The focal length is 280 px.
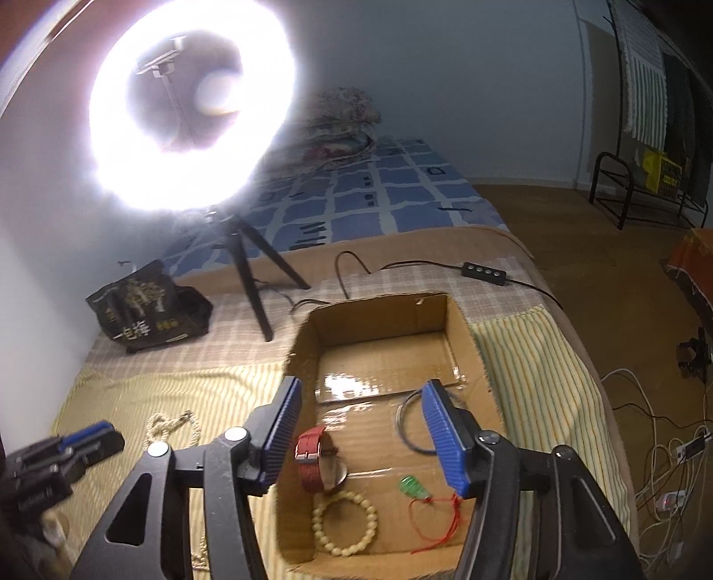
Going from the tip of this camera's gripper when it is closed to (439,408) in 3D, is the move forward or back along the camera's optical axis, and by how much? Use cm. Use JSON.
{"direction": "back", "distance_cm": 3.4}

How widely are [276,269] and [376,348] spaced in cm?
27.8

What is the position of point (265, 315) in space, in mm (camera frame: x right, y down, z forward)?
(-134, 7, 380)

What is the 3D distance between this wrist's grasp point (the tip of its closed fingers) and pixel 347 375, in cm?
18.0

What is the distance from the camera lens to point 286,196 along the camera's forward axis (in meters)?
0.835

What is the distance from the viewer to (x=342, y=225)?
1.995 feet

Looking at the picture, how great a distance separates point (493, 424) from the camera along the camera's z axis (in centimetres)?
19.1

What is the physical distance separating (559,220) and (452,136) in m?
0.749

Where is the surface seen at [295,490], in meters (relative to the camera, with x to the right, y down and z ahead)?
(-0.053, 0.153, 0.193)

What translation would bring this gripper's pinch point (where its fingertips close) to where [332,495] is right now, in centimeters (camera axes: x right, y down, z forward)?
(-2.5, 13.2, 7.9)

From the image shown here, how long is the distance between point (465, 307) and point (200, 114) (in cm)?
40.9

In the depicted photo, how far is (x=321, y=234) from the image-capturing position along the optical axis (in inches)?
23.39

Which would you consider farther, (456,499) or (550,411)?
(550,411)

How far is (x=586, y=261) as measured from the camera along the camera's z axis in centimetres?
84.9

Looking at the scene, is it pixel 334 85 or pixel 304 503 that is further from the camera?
pixel 334 85

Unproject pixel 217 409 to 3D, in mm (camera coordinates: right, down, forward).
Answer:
(-179, 126, 300)

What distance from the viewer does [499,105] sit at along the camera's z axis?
1.089m

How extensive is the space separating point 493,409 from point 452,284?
23.1cm

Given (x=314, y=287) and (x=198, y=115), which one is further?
(x=314, y=287)

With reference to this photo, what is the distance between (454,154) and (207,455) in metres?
1.710

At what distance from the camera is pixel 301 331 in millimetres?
290

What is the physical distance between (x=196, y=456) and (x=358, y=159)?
1.105m

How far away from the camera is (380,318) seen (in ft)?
1.036

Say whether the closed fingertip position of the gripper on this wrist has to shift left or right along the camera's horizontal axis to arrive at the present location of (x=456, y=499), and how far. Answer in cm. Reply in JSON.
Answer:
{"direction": "right", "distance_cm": 8.5}

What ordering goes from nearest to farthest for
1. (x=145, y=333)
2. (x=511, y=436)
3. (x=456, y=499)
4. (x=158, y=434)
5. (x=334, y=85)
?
(x=456, y=499) < (x=511, y=436) < (x=158, y=434) < (x=145, y=333) < (x=334, y=85)

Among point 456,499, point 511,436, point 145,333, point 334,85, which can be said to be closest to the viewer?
point 456,499

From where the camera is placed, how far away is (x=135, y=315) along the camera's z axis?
0.361 m
